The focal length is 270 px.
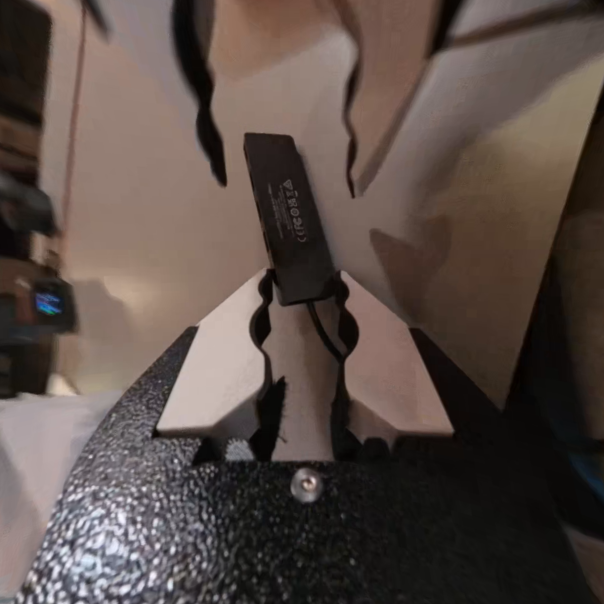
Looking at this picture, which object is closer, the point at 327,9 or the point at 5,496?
the point at 327,9

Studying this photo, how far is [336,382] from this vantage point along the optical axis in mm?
156

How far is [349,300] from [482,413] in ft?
0.185

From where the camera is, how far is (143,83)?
29.1cm

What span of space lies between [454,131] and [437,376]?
0.116 metres

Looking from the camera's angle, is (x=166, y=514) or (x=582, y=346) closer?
(x=166, y=514)

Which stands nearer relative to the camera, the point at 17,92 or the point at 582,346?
the point at 582,346

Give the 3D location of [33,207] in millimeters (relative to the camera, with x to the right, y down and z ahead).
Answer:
(-435, -153, 434)

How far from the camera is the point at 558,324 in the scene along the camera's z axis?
133mm

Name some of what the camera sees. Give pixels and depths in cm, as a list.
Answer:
- slim black USB hub (285,209): 14.8 cm
- pale tabletop (141,223): 28.9 cm

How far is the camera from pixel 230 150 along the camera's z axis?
210 mm

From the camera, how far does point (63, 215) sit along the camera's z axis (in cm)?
43.5

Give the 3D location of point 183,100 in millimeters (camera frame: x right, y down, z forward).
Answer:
(-40, -68, 90)

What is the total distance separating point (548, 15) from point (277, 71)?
14.8 centimetres

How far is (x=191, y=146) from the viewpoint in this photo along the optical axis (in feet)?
0.788

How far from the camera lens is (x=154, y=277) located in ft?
0.894

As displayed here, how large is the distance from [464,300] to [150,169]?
0.315 meters

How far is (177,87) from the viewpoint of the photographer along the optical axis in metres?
0.087
